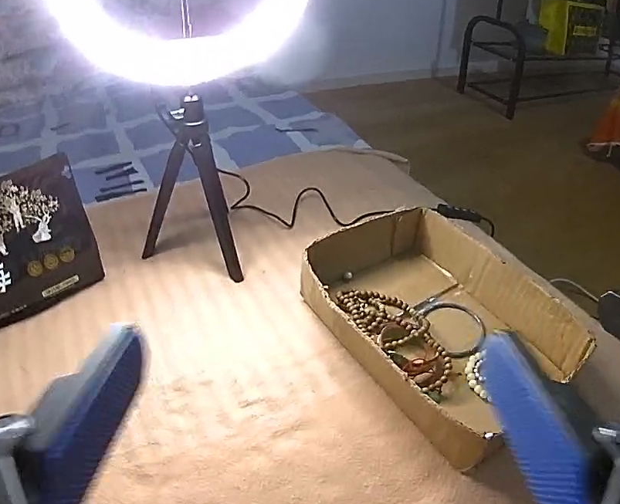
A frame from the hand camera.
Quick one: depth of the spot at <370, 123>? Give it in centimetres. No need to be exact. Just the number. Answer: 171
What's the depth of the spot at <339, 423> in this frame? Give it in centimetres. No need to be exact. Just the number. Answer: 38
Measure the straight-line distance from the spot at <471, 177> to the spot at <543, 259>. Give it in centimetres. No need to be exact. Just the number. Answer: 42
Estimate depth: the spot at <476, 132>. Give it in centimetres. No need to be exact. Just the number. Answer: 170
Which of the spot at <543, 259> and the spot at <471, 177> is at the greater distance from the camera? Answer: spot at <471, 177>
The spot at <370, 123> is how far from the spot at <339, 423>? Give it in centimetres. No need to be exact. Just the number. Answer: 148
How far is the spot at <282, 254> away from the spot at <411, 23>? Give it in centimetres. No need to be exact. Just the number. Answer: 184
